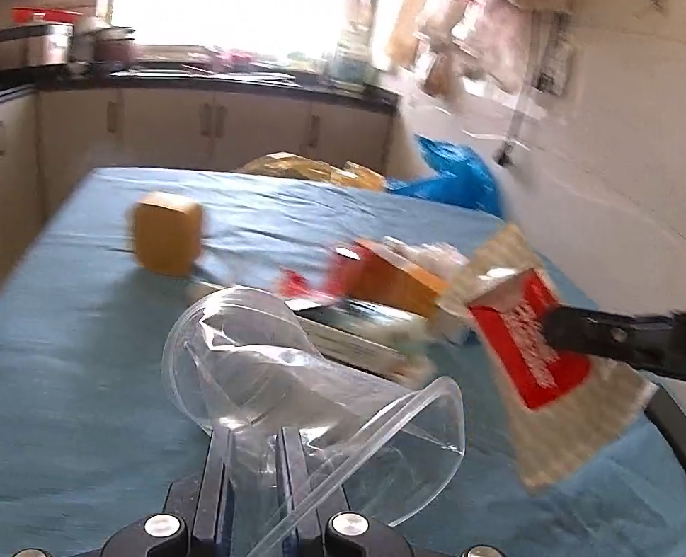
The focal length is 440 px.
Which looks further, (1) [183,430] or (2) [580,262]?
(2) [580,262]

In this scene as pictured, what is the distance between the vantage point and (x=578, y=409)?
17.0 centimetres

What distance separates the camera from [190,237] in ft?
1.10

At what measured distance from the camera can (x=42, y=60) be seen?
4.052 ft

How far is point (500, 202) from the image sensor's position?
1004mm

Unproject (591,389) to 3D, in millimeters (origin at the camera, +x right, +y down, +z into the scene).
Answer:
(115, 45, 169)

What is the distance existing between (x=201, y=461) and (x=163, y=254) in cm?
20.1

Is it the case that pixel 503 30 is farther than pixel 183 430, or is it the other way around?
pixel 503 30

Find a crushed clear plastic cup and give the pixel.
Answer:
(294, 395)

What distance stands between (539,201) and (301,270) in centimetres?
67.5

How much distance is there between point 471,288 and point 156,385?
18.9cm

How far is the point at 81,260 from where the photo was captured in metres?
0.34

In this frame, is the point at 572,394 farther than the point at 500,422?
No

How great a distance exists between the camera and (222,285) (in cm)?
35.9

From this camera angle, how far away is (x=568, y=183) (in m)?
0.78

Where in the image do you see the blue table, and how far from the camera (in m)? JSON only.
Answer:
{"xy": [61, 395], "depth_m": 0.207}

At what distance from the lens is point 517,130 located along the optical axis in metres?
0.94

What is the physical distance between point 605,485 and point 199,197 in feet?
1.76

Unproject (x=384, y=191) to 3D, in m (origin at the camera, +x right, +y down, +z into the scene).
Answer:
(0.109, -0.219, 1.081)
